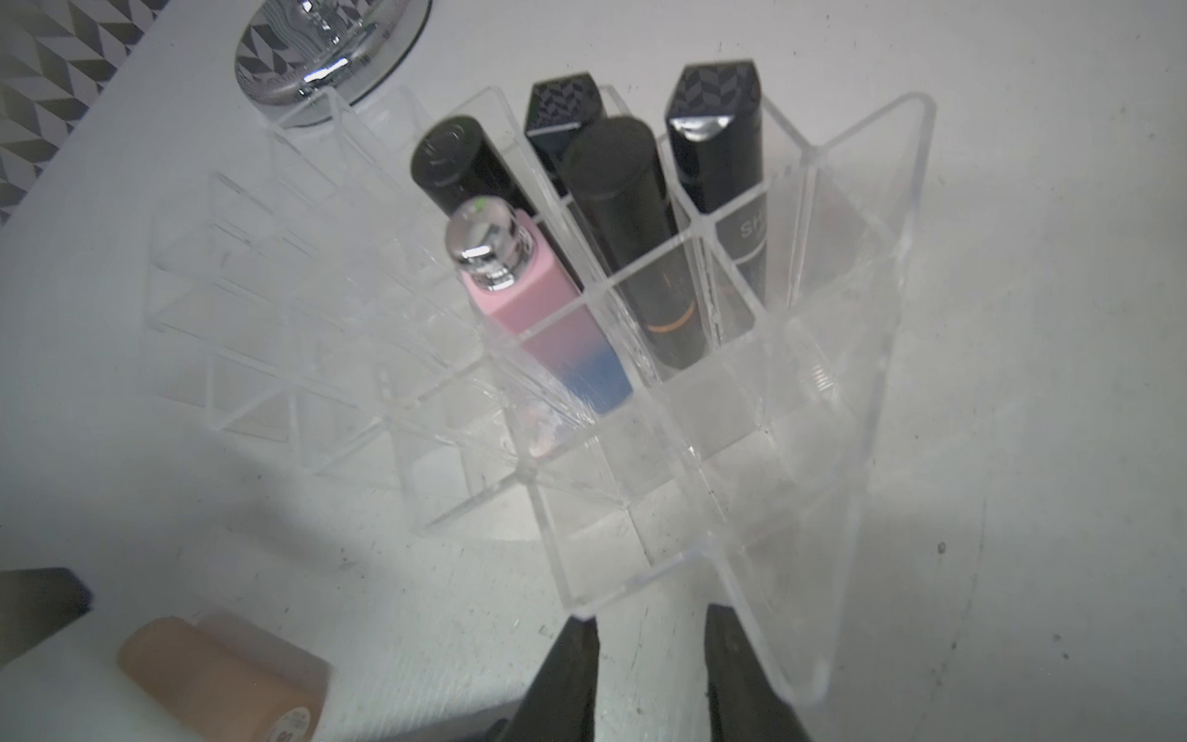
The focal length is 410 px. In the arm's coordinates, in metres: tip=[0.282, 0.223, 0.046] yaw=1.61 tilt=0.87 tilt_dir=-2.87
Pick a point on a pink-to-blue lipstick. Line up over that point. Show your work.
Pink-to-blue lipstick: at (546, 322)
Where the gripper would land: (674, 612)
Gap right in the image ≈ -0.017 m
Gap up in the image ≈ 0.061 m
Image right, in the arm's axes = (cos(yaw), sin(yaw)) = (cos(1.61), sin(1.61)) = (-0.039, 0.999)
Image up, in the arm's axes = (-sin(yaw), cos(yaw)) = (-0.999, -0.039)
Move = gap right × image right + gap up × image up = -0.017 × (-0.039, 0.999) + 0.061 × (-0.999, -0.039) = (-0.060, -0.019) m
Target = tip + move = (0.282, 0.223) + (-0.060, -0.019) = (0.222, 0.204) m
Length of the move = √((-0.060)² + (-0.019)²) = 0.063 m
Lined up before the move (within 0.02 m)? 0.063 ≥ 0.02, so no
